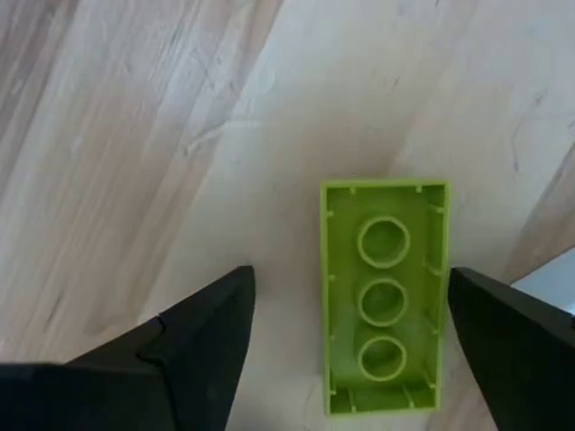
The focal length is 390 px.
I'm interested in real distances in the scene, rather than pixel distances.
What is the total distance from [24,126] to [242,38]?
55 mm

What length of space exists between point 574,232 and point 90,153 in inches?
5.05

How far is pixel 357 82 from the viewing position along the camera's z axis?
9.2cm

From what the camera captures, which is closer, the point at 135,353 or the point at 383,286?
the point at 135,353

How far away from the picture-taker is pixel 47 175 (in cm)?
9.8

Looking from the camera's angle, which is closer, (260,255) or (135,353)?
(135,353)

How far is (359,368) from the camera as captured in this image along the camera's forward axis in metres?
0.095

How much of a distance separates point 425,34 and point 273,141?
4.4 cm

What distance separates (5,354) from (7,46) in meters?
0.078

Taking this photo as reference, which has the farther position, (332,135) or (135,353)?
(332,135)

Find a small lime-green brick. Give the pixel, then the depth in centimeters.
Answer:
(382,297), 9.6 centimeters

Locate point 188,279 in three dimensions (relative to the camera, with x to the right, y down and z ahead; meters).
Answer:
(-0.026, 0.017, 0.104)

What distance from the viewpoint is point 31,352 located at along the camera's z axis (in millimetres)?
109

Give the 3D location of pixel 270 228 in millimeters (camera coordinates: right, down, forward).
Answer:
(-4, 3, 101)

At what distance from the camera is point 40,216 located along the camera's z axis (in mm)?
100

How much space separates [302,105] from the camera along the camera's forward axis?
9.4 centimetres

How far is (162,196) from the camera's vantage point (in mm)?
99

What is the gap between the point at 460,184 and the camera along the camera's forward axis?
3.85 inches
